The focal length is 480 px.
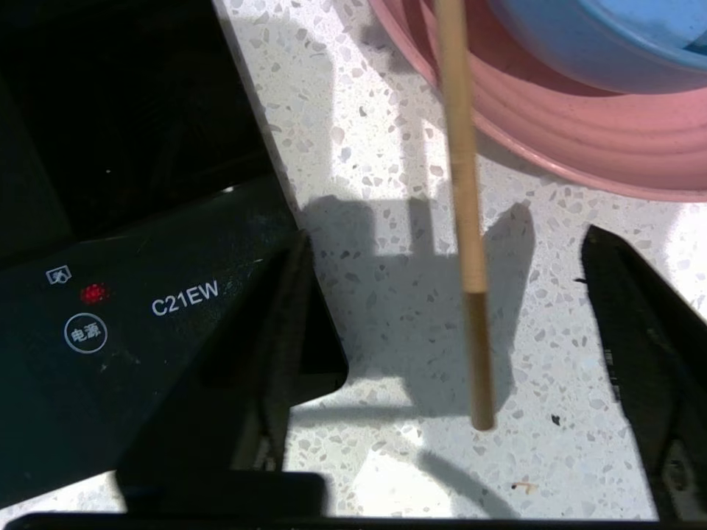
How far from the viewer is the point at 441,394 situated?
0.153 metres

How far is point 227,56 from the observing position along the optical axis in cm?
14.0

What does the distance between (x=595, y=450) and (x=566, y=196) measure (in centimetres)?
8.7

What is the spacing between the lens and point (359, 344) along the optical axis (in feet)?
0.499

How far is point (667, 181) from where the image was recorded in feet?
0.393

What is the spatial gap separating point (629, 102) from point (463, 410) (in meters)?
0.108

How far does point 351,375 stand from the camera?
154 mm

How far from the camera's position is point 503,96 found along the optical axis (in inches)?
5.23

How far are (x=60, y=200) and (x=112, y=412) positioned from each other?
0.212ft

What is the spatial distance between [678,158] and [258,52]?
125 millimetres

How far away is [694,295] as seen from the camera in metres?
0.146

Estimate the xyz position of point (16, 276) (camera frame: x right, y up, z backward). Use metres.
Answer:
(-0.098, -0.003, -0.148)

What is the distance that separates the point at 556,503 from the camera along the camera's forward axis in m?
0.156

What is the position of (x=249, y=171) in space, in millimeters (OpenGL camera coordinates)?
(-30, 27, -143)

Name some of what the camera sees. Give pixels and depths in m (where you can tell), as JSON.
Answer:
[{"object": "speckled counter", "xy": [384, 95], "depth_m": 0.143}, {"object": "pink plate", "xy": [629, 147], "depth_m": 0.131}, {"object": "single wooden chopstick", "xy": [466, 221]}]
